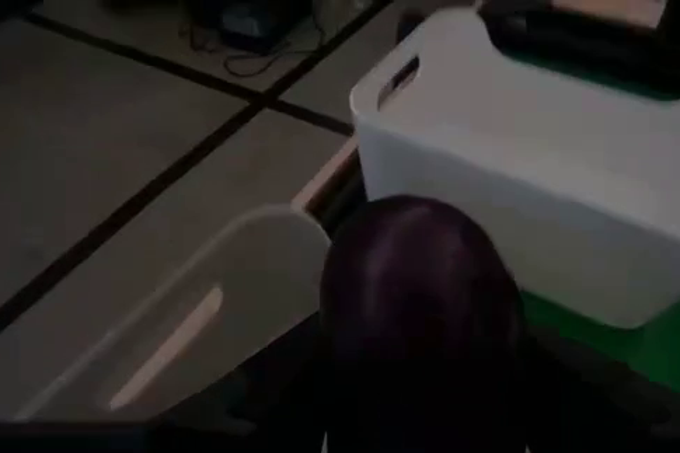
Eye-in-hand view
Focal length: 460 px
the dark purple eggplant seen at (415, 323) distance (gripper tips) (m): 0.031
